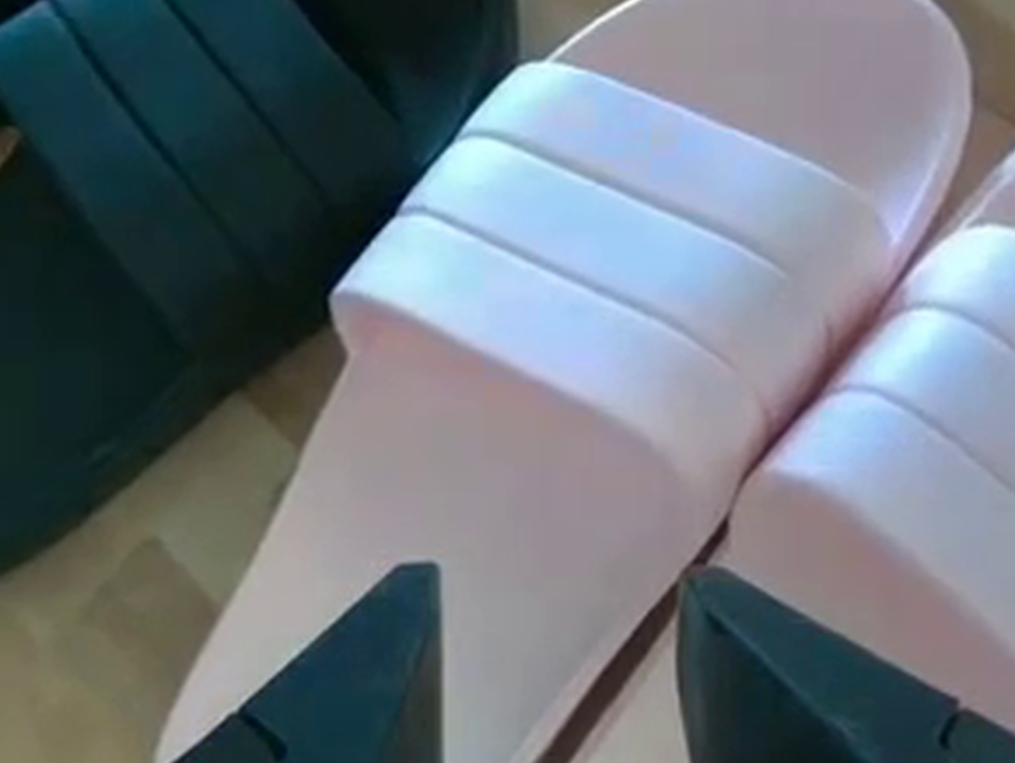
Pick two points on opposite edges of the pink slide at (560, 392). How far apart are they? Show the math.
Actual size: about 9.1 cm
Endpoints: (366, 254), (726, 510)
Apparent size = sqrt((726 - 366)^2 + (510 - 254)^2) = 442 px
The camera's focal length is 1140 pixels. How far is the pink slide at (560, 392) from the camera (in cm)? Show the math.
Distance from the camera = focal length * actual size / apparent size = 1140 * 9.1 / 442 = 23.5 cm
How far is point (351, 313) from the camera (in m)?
0.248
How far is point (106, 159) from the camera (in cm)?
25.7
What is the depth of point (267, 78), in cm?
26.0
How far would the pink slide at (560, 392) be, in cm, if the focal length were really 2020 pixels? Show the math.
Distance from the camera = focal length * actual size / apparent size = 2020 * 9.1 / 442 = 41.6 cm
